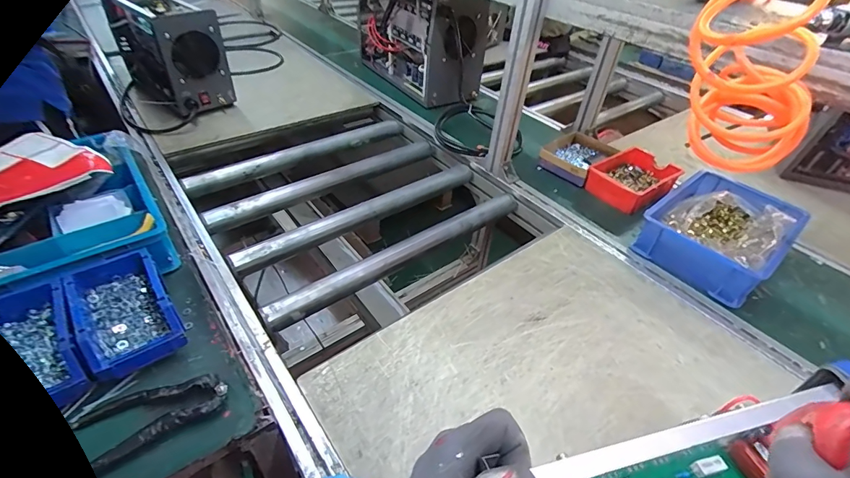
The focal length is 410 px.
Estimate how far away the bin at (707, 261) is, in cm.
79.9
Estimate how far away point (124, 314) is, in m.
0.52
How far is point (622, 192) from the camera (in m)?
0.94
